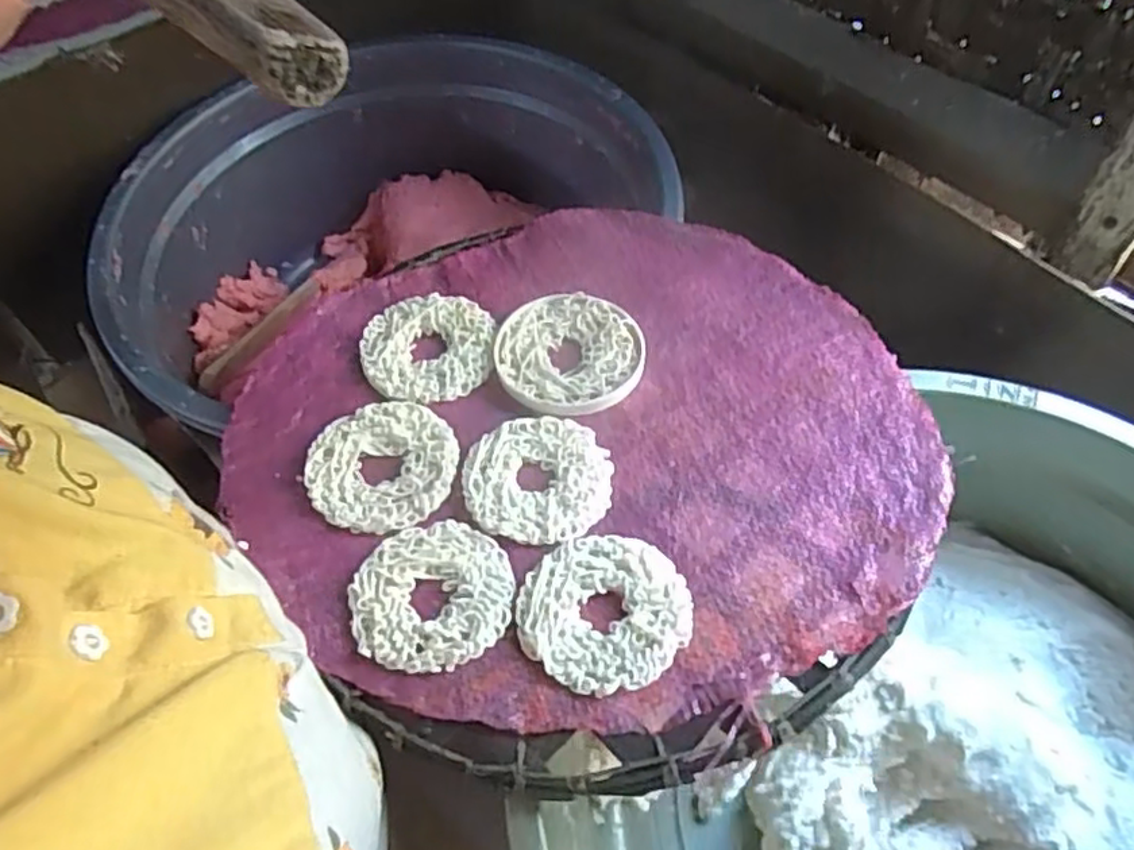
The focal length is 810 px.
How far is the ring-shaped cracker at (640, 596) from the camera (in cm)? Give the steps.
Endpoints: (514, 616), (693, 616)
Physical size ≈ 8.7 cm
Apparent size = 693 - 514 = 179 px
Distance from the camera = focal length * physical size / apparent size = 810 * 8.7 / 179 = 39.4 cm
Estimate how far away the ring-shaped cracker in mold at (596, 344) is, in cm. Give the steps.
Endpoints: (493, 354), (645, 354)
Physical size ≈ 9.1 cm
Apparent size = 645 - 493 = 152 px
Distance from the camera = focal length * physical size / apparent size = 810 * 9.1 / 152 = 48.5 cm
